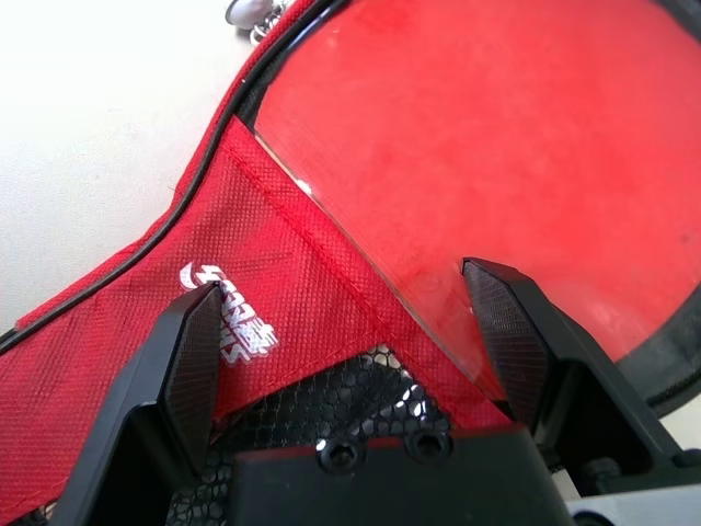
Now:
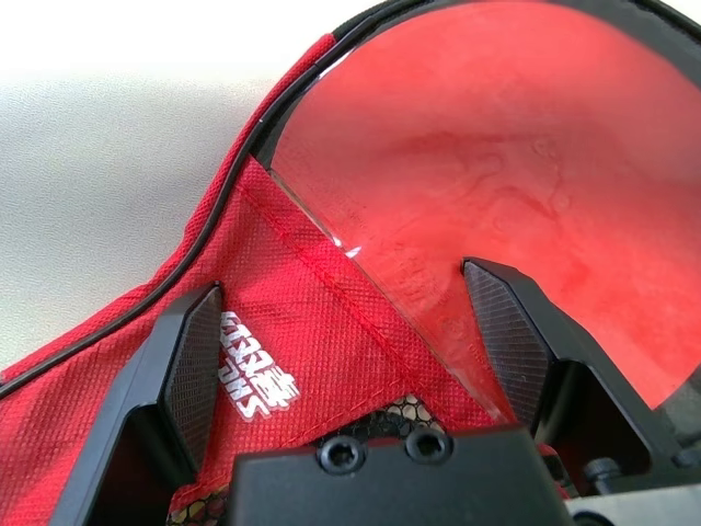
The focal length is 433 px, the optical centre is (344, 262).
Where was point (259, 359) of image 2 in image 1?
[242, 312]
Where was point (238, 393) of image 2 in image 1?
[222, 342]
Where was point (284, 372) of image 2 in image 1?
[264, 322]
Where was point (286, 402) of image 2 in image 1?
[265, 350]
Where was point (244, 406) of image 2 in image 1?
[228, 353]
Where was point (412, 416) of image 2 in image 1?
[383, 364]
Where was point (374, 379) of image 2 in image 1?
[348, 329]
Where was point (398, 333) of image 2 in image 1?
[372, 287]
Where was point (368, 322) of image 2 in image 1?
[344, 276]
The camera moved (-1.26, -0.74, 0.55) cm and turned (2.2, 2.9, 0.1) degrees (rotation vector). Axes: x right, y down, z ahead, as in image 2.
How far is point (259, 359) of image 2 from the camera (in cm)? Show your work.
Match in image 1: (242, 312)
Lens distortion: small
With the camera's turn undone = (242, 312) rotated by (-2.2, -2.9, -0.1) degrees = (218, 330)
Disparity in x = 218 - 259 = -41 px
Pixels from centre = 218 - 344 = -126 px
Depth = (focal length * move right - pixels from centre * move ahead) / disparity = (433 * (-1.26) - (-126) * 0.55) / (-41) = (-545.58 - (-69.3)) / (-41) = -476.28 / (-41) = 11.6 cm
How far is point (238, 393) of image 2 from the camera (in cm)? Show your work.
Match in image 1: (222, 342)
Lens distortion: small
With the camera's turn undone = (222, 342) rotated by (-2.2, -2.9, -0.1) degrees = (197, 361)
Disparity in x = 197 - 238 = -41 px
Pixels from centre = 197 - 344 = -147 px
Depth = (focal length * move right - pixels from centre * move ahead) / disparity = (433 * (-1.26) - (-147) * 0.55) / (-41) = (-545.58 - (-80.85)) / (-41) = -464.73 / (-41) = 11.3 cm
